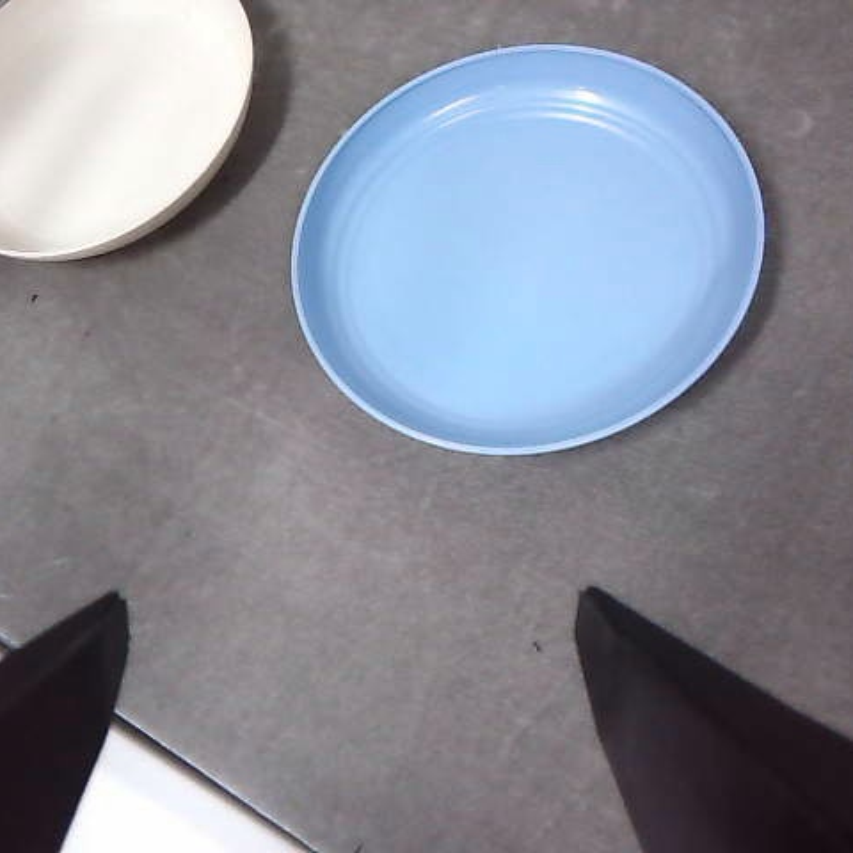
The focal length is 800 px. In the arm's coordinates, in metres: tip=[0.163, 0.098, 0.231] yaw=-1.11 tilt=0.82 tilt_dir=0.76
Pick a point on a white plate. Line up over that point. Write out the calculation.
White plate: at (86, 116)
Where the gripper would land: (511, 707)
Error right in the image ≈ -0.216 m
Error up in the image ≈ 0.322 m
Image right, in the arm's axes = (cos(yaw), sin(yaw)) = (cos(-1.11), sin(-1.11)) = (0.445, -0.896)
Image up, in the arm's axes = (-sin(yaw), cos(yaw)) = (0.896, 0.445)
Move = error right · image right + error up · image up = -0.216 · (0.445, -0.896) + 0.322 · (0.896, 0.445) = (0.192, 0.337) m
Target = tip + move = (0.163, 0.098) + (0.192, 0.337) = (0.355, 0.435) m
Distance to move = √(0.192² + 0.337²) = 0.388 m
Lined up to begin with (within 0.02 m)? 0.388 ≥ 0.02, so no
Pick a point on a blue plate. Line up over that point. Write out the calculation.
Blue plate: at (528, 239)
Where the gripper would land: (511, 707)
Error right in the image ≈ 0.024 m
Error up in the image ≈ 0.203 m
Image right, in the arm's axes = (cos(yaw), sin(yaw)) = (cos(-1.11), sin(-1.11)) = (0.445, -0.896)
Image up, in the arm's axes = (-sin(yaw), cos(yaw)) = (0.896, 0.445)
Move = error right · image right + error up · image up = 0.024 · (0.445, -0.896) + 0.203 · (0.896, 0.445) = (0.193, 0.069) m
Target = tip + move = (0.163, 0.098) + (0.193, 0.069) = (0.356, 0.167) m
Distance to move = √(0.193² + 0.069²) = 0.205 m
Lined up to begin with (within 0.02 m)? 0.205 ≥ 0.02, so no
